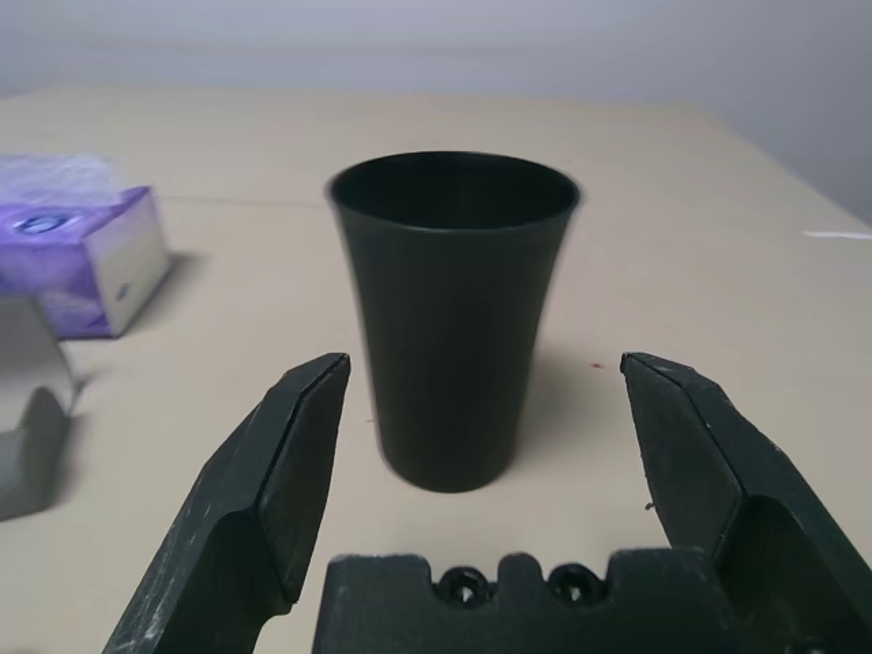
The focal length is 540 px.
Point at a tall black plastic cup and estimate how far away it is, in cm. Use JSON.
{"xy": [453, 307], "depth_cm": 16.4}
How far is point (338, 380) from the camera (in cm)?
11.5
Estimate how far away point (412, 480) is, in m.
0.22
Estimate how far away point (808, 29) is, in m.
0.89
